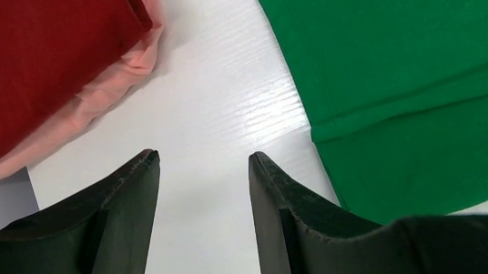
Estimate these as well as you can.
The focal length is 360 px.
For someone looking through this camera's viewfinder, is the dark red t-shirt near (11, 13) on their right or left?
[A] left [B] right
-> [A]
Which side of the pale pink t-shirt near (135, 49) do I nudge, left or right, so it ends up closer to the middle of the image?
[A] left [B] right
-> [A]
